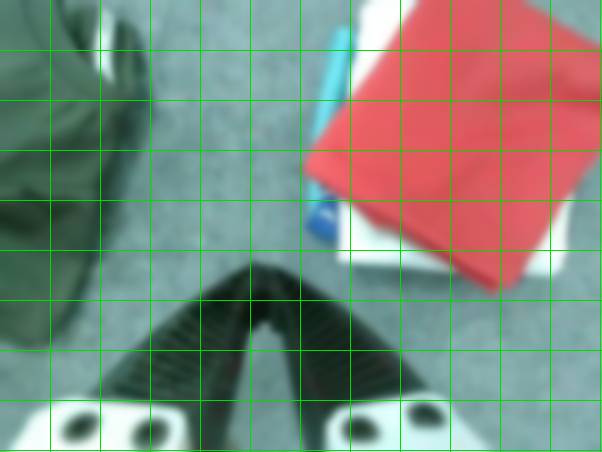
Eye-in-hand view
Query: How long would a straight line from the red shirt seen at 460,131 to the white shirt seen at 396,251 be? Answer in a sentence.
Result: A string stretched from the red shirt seen at 460,131 to the white shirt seen at 396,251 would measure 8.5 cm.
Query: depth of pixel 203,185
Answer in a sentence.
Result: The scene depth at pixel 203,185 is 29.7 cm.
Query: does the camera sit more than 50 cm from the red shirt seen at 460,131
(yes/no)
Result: No.
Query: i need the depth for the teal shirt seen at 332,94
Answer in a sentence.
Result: The picture puts the teal shirt seen at 332,94 at a depth of 30.3 cm.
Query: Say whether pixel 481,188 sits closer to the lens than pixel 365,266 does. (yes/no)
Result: Yes.
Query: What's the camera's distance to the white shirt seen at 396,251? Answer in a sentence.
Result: Measured from the camera, the white shirt seen at 396,251 is 27.7 cm away.
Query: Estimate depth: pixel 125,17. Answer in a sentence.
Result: Seen from the camera, pixel 125,17 lies at a depth of 29.3 cm.
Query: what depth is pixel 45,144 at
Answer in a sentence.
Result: As far as I can tell, pixel 45,144 is 25.6 cm from the camera.
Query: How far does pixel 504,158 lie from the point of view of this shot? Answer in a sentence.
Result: The scene depth at pixel 504,158 is 26.2 cm.
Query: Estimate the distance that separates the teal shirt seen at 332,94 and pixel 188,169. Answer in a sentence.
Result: distance from the teal shirt seen at 332,94 to pixel 188,169 is roughly 11.4 cm
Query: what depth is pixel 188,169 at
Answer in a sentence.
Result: Pixel 188,169 has a depth from the camera of 29.5 cm.
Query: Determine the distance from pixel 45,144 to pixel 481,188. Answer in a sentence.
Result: distance from pixel 45,144 to pixel 481,188 is roughly 26.3 cm
